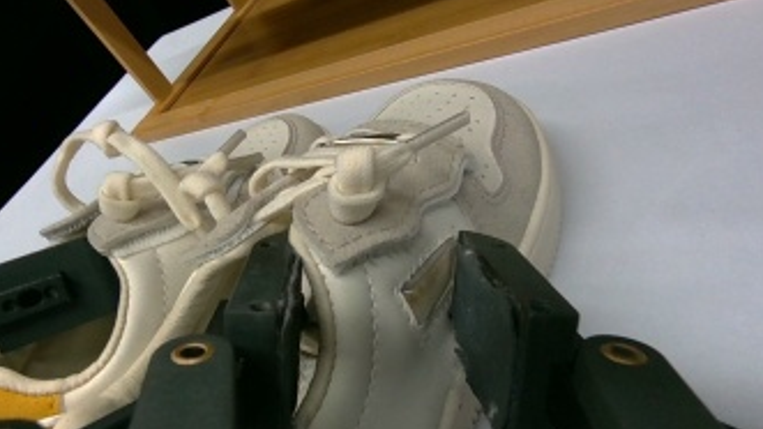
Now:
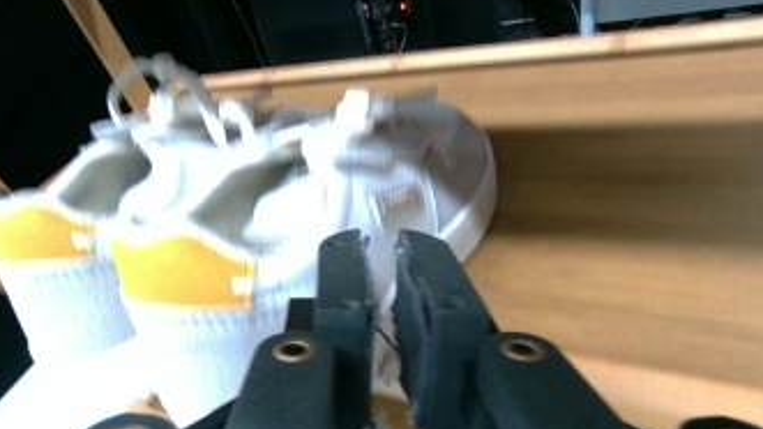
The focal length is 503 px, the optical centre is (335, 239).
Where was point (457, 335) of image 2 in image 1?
on the gripper
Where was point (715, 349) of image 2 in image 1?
out of view
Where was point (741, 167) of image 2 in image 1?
out of view
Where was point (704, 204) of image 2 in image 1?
out of view
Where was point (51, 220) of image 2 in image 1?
moved
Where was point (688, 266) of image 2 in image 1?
out of view
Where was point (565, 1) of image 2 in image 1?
out of view
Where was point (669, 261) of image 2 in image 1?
out of view
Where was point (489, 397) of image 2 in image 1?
on the gripper
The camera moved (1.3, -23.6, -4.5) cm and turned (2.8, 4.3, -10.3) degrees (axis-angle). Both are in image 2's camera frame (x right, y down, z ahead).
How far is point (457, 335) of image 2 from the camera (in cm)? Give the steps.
Same point in image 1: it moves with the camera, so can't triangulate
Estimated depth ≈ 7.7 cm
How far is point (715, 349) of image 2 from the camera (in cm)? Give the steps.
Same point in image 1: out of view, so can't triangulate
Estimated depth ≈ 12.7 cm
